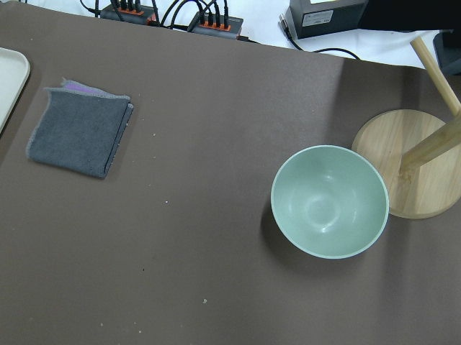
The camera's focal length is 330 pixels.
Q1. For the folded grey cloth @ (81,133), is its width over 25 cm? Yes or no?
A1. no

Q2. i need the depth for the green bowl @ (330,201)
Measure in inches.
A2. I'd estimate 17.0 in.

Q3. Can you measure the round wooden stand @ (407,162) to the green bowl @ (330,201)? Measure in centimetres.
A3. It comes to 10.9 cm.

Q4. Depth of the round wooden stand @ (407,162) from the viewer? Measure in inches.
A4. 16.7 in.

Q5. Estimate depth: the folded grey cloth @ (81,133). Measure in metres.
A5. Roughly 0.483 m.

